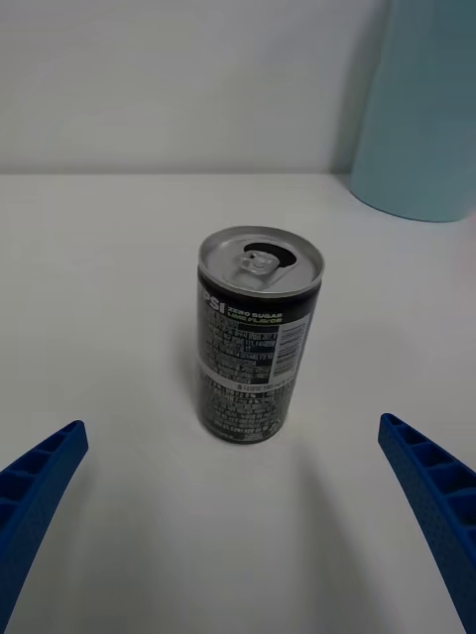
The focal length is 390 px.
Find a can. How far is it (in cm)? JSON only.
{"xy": [259, 336], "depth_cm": 15.2}
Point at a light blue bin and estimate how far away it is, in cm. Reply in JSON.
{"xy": [421, 109], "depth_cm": 37.7}
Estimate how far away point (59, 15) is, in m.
0.38
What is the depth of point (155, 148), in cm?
48.0
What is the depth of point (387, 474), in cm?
19.0
